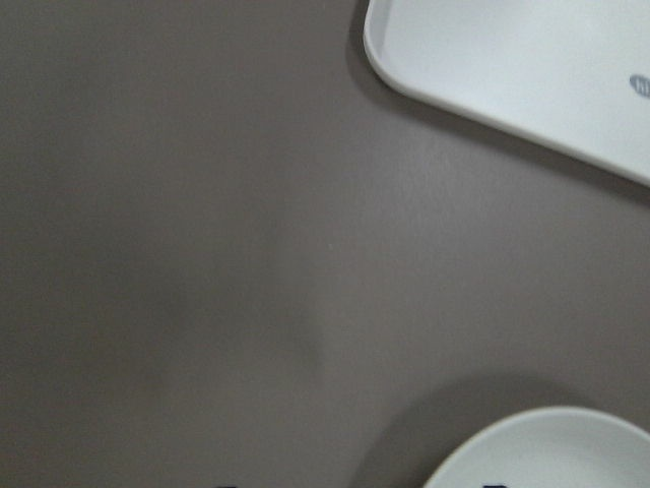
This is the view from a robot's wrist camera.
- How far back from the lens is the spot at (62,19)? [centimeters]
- The spot at (62,19) sits about 23 cm away.
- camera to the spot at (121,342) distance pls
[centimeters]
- It's roughly 21 cm from the lens.
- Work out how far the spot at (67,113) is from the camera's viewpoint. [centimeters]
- 22 cm from the camera.
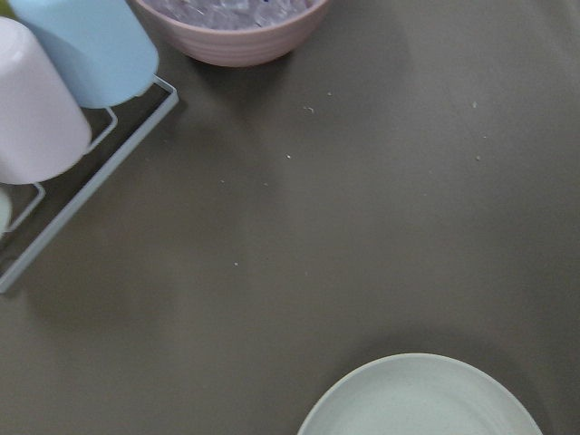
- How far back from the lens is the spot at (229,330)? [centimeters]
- The spot at (229,330) sits about 30 cm away.
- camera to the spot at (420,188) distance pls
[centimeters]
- It's roughly 35 cm from the lens.
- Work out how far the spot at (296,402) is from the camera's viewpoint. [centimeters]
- 29 cm from the camera.
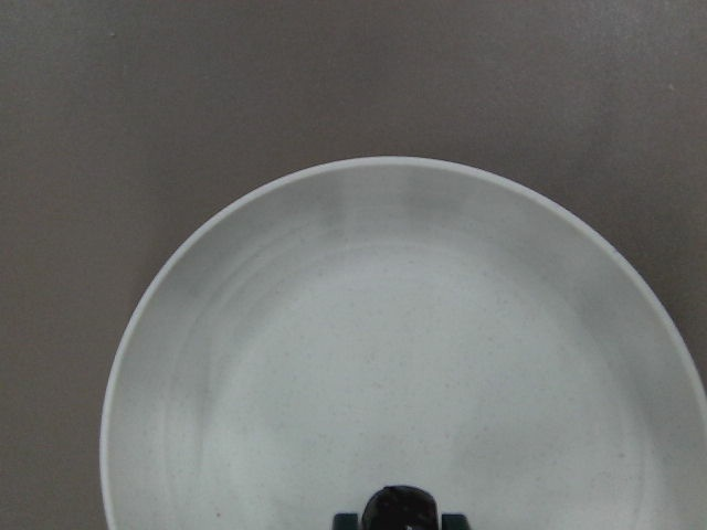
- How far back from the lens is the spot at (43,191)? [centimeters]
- The spot at (43,191) sits about 21 cm away.
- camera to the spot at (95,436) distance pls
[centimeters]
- It's roughly 21 cm from the lens.
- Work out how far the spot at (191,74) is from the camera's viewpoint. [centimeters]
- 21 cm from the camera.
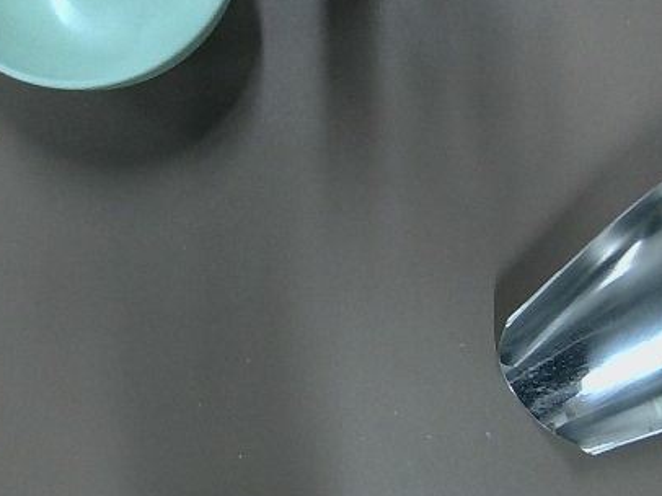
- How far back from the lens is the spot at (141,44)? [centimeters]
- The spot at (141,44) sits about 34 cm away.
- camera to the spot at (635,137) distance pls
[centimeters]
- It's roughly 34 cm from the lens.
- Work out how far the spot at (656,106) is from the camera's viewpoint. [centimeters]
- 34 cm from the camera.
